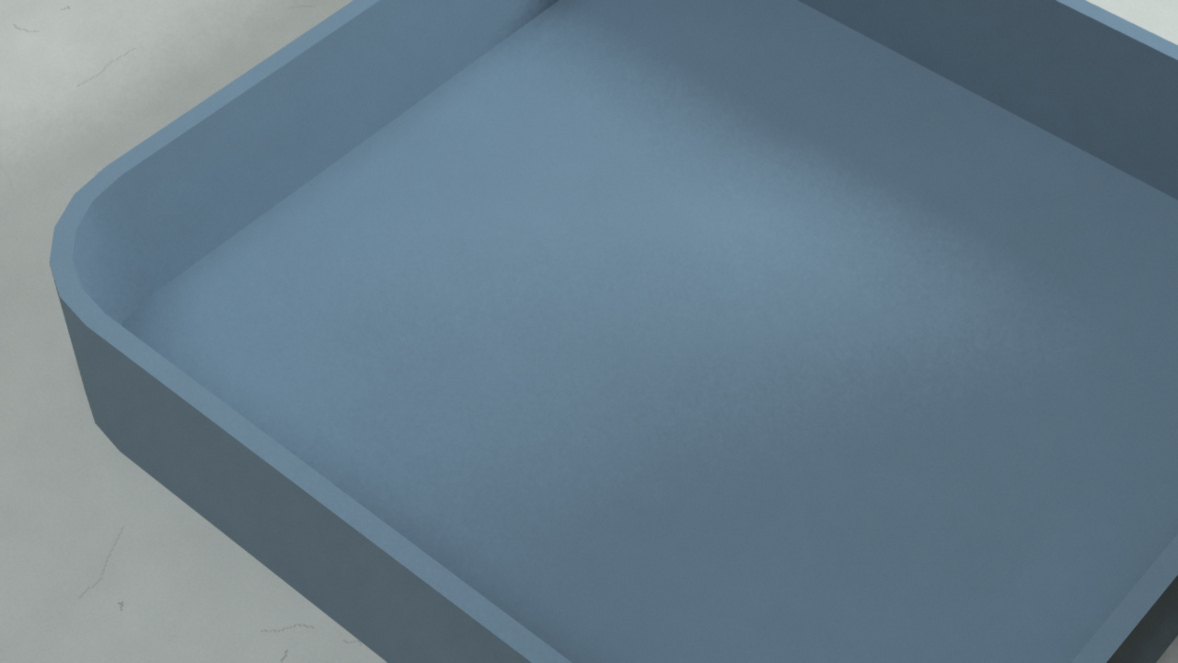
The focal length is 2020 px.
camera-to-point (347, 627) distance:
543 mm
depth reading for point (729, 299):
622 mm
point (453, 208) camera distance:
648 mm
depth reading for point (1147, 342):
612 mm
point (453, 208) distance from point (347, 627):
160 mm
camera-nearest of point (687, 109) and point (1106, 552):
point (1106, 552)
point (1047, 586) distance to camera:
552 mm
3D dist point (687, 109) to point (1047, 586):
214 mm
